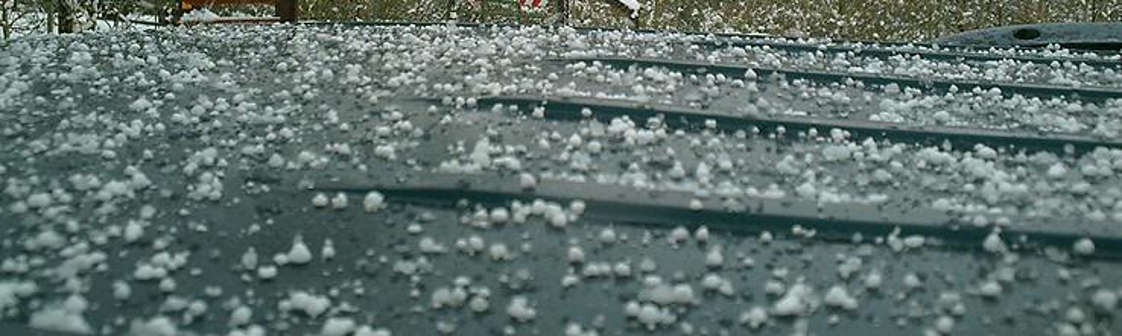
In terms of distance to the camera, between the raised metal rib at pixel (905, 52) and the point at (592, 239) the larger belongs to the raised metal rib at pixel (905, 52).
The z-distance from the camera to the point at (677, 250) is 1.023 m.
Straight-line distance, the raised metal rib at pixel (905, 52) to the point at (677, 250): 0.619 m.
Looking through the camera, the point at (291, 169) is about 1.123 m away.
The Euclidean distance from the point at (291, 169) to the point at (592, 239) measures 0.236 m.
